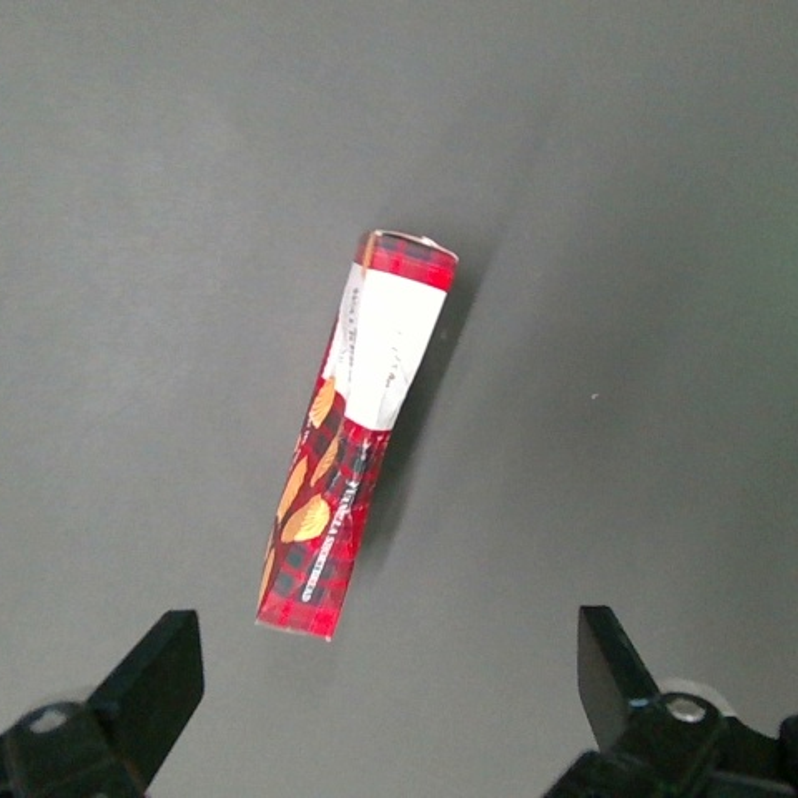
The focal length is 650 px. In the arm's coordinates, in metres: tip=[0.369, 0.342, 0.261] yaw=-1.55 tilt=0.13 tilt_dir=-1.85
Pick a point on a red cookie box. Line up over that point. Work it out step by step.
Red cookie box: pixel (356, 434)
Where the gripper would land: (365, 451)
Gap right in the picture ≈ -0.004 m
Gap up in the picture ≈ 0.007 m
Picture right, in the arm's axes = (cos(yaw), sin(yaw)) = (cos(-1.55), sin(-1.55)) = (0.021, -1.000)
Picture up, in the arm's axes = (-sin(yaw), cos(yaw)) = (1.000, 0.021)
Move = gap right * picture right + gap up * picture up = -0.004 * (0.021, -1.000) + 0.007 * (1.000, 0.021) = (0.007, 0.004) m
New position = tip + move = (0.369, 0.342) + (0.007, 0.004) = (0.376, 0.346) m
Length of the move = sqrt(0.007^2 + 0.004^2) = 0.008 m
Lined up before moving (within 0.02 m)? 0.008 < 0.02, so yes
